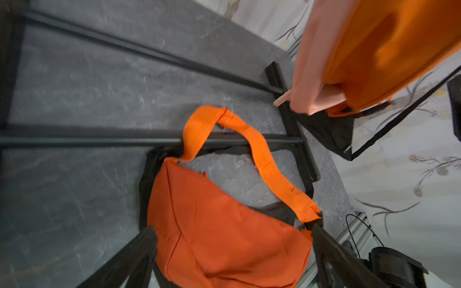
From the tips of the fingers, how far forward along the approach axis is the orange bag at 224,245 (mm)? 81
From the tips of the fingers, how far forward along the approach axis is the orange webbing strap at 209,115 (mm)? 192
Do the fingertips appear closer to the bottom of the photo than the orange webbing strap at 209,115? yes
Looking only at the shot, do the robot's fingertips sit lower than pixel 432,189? yes
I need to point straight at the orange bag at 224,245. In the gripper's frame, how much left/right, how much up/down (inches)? 0.5 to the left, 5.4 down
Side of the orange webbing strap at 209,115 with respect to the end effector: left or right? left
